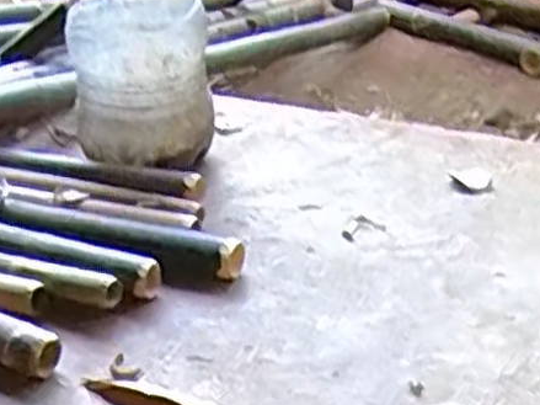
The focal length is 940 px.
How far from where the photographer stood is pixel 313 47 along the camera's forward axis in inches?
95.35

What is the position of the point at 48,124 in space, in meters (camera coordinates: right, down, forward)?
(-0.413, -0.145, 1.719)

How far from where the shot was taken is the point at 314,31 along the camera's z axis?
2428mm

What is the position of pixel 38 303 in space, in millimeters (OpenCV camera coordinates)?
(-298, 130, 1185)

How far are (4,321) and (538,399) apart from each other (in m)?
0.626

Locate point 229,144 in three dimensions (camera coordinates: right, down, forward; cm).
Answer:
(-7.2, -10.2, 165.0)

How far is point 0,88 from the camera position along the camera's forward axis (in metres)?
1.583

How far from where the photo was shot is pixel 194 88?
1.476 m

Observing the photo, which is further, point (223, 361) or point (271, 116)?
point (271, 116)

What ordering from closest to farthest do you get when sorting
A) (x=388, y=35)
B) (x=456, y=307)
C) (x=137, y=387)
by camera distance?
(x=137, y=387) → (x=456, y=307) → (x=388, y=35)

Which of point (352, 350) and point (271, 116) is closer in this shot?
point (352, 350)

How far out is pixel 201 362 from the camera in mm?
1139

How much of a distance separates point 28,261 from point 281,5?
1404 mm

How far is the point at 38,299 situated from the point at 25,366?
112mm

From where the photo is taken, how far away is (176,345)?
1.156m

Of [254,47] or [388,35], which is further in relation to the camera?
[388,35]

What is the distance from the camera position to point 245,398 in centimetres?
108.8

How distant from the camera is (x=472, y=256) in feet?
4.295

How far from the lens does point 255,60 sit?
2.274 meters

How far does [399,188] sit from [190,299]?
41.4cm

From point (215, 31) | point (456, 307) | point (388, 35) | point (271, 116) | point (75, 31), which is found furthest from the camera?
point (388, 35)

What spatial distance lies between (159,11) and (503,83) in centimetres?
105.8

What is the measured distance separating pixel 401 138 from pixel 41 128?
0.676 metres
